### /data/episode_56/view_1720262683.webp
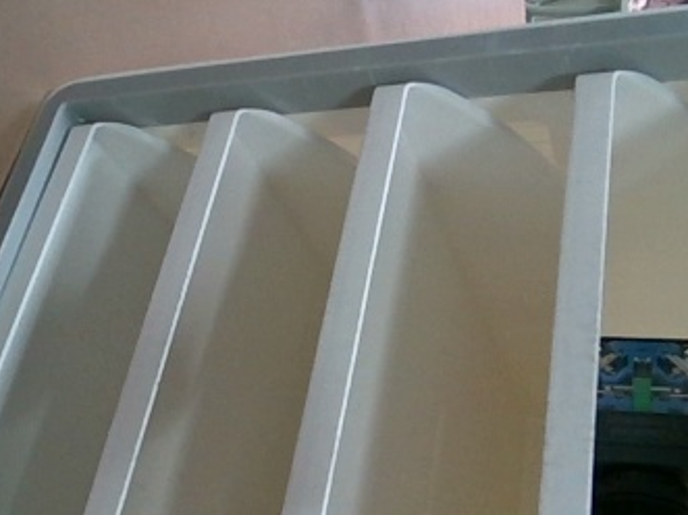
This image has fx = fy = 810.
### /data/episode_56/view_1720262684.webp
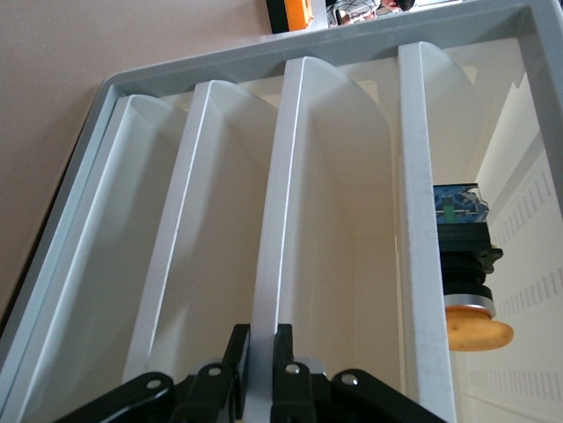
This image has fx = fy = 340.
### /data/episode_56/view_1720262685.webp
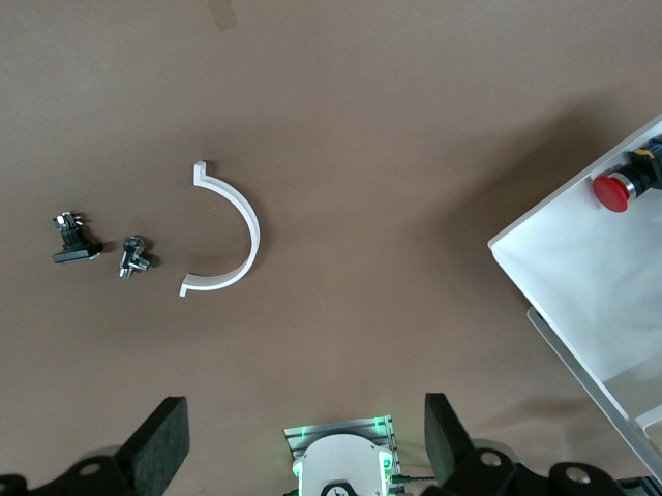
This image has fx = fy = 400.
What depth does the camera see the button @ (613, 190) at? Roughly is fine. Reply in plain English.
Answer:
The camera's distance to the button @ (613, 190) comes out to 38 cm.
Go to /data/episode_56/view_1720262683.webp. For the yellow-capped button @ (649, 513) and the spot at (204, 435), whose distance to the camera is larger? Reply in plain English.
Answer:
When the yellow-capped button @ (649, 513) and the spot at (204, 435) are compared by camera distance, the farther is the spot at (204, 435).
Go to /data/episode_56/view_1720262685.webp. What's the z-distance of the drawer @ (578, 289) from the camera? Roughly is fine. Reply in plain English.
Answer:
The range from the camera to the drawer @ (578, 289) is 47 cm.
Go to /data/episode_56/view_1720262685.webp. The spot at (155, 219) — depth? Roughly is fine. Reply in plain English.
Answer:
The spot at (155, 219) appears at a camera distance of 53 cm.
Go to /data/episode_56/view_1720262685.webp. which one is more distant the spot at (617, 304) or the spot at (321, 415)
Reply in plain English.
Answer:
Depth comparison of the spot at (617, 304) and the spot at (321, 415): the farther is the spot at (321, 415).
